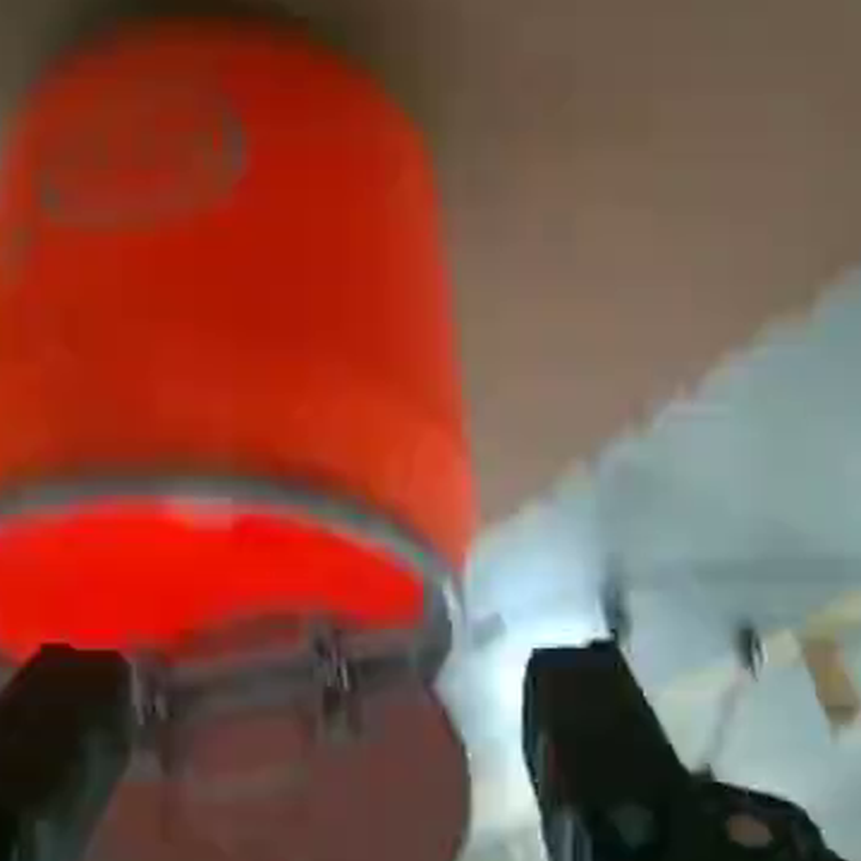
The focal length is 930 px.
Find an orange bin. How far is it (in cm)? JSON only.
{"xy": [185, 426], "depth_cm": 21.3}
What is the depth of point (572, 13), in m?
0.344
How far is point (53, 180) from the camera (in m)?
0.273
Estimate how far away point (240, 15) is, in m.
0.335
